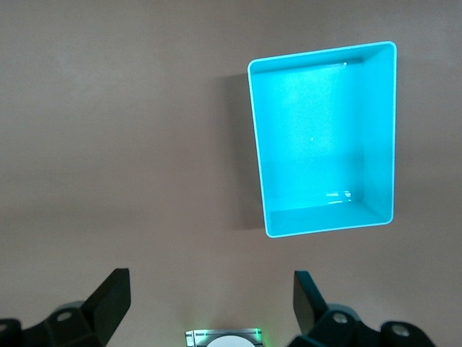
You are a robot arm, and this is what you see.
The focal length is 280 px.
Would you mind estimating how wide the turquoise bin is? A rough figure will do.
10 in
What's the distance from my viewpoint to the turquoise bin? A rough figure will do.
22 in
